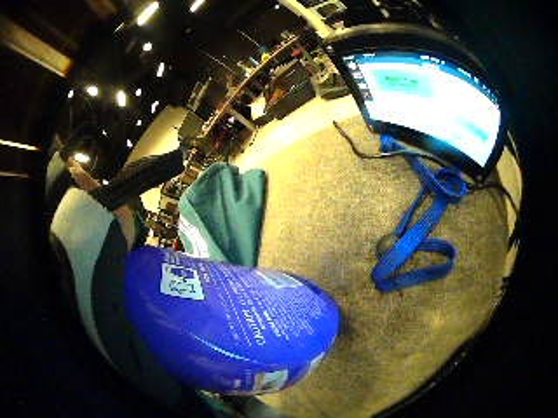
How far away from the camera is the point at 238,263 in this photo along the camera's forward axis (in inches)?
6.22

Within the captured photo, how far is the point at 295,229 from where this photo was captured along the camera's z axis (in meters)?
0.14

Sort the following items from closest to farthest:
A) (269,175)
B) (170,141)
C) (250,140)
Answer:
1. (269,175)
2. (250,140)
3. (170,141)

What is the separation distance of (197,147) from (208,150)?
0.663ft

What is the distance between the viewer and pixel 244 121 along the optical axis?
1884 mm

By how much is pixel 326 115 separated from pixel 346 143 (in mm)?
1153

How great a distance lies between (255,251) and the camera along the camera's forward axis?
165 millimetres

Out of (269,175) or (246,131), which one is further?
(246,131)

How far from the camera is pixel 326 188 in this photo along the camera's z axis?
13.4cm

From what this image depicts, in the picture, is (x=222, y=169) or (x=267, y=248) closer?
(x=267, y=248)

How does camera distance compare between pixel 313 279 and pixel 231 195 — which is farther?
pixel 231 195

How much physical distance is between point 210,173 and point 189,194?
0.06 m

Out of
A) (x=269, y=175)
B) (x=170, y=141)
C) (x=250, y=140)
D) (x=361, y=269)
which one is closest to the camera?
(x=361, y=269)

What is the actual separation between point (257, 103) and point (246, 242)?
226.6 cm

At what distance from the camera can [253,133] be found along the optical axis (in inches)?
82.06

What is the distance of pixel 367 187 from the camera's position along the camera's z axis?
0.10 metres

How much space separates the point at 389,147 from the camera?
8.8 centimetres

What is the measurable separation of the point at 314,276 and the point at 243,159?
216.2cm

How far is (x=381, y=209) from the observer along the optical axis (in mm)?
91

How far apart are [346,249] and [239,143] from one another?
2802 millimetres

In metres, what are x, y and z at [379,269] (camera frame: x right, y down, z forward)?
(0.058, 0.041, 0.062)

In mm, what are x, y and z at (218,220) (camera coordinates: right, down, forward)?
(-95, 28, 181)

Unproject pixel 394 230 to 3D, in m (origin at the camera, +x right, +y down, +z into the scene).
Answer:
(0.079, 0.021, 0.074)
